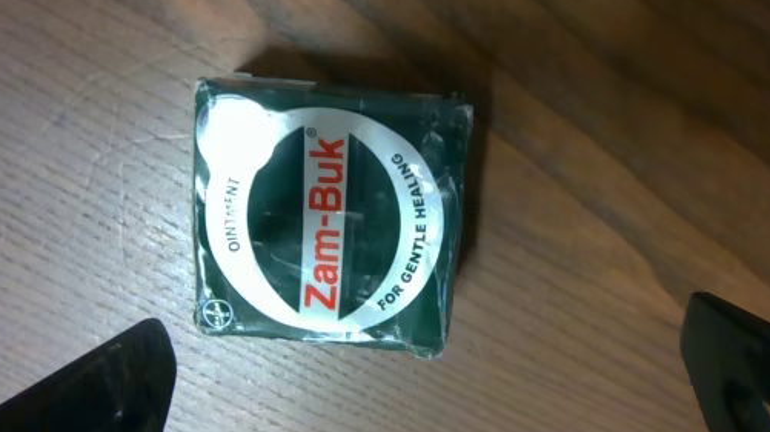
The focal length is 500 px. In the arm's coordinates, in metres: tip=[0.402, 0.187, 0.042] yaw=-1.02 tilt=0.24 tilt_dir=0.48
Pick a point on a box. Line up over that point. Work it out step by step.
Box: at (335, 235)
Going straight down, the gripper lands at: (411, 292)
Gap right in the picture ≈ -0.018 m
Gap up in the picture ≈ 0.015 m
Picture right, in the arm's axes = (cos(yaw), sin(yaw)) = (cos(-1.02), sin(-1.02)) = (0.523, -0.852)
Picture up, in the arm's axes = (-sin(yaw), cos(yaw)) = (0.852, 0.523)
Move = gap right * picture right + gap up * picture up = -0.018 * (0.523, -0.852) + 0.015 * (0.852, 0.523) = (0.003, 0.023) m
Goal = tip + move = (0.402, 0.187) + (0.003, 0.023) = (0.405, 0.210) m
Distance to move = sqrt(0.003^2 + 0.023^2) = 0.023 m
Lined up before moving (within 0.02 m)? 0.023 >= 0.02, so no
